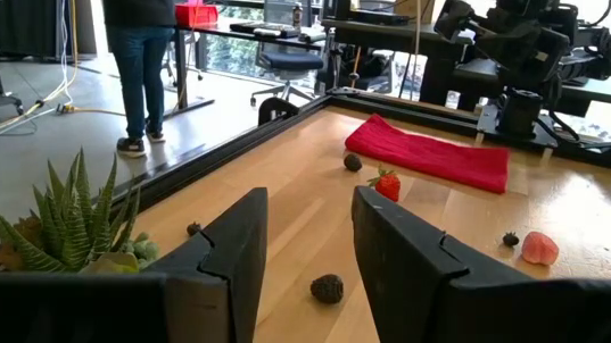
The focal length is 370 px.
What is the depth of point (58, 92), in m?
3.37
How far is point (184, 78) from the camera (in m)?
3.14
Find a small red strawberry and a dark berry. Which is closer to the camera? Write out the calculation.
Small red strawberry: at (387, 184), depth ≈ 47.1 cm
Dark berry: at (327, 286), depth ≈ 31.8 cm
Comparison: 31.8 < 47.1
Closer: dark berry
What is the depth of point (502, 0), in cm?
52.4
